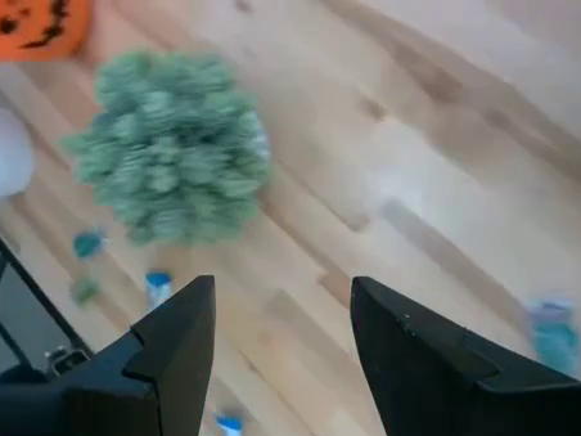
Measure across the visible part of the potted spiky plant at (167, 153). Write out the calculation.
Actual size ≈ 12.8 cm
Edges: (165, 53), (170, 242)
Apparent size = √((170 − 165)² + (242 − 53)²) = 189 px
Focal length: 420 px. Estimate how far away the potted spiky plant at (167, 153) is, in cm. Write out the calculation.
Depth = focal length × actual size ÷ apparent size = 420 × 12.8 ÷ 189 = 28.4 cm
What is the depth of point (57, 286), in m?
0.55
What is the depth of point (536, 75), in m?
0.26
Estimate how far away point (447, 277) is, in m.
0.31
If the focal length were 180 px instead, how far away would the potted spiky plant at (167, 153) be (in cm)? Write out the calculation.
Depth = focal length × actual size ÷ apparent size = 180 × 12.8 ÷ 189 = 12.2 cm
